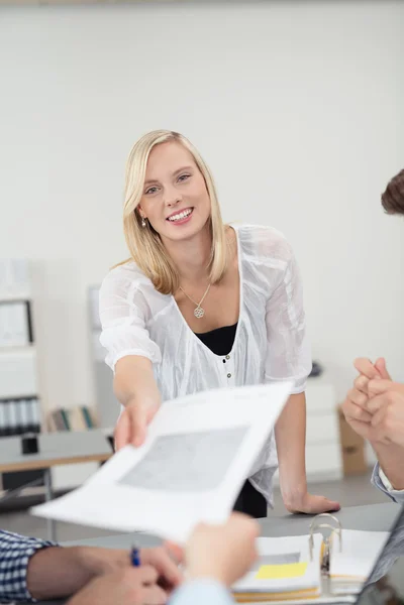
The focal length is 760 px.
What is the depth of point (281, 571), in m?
1.158
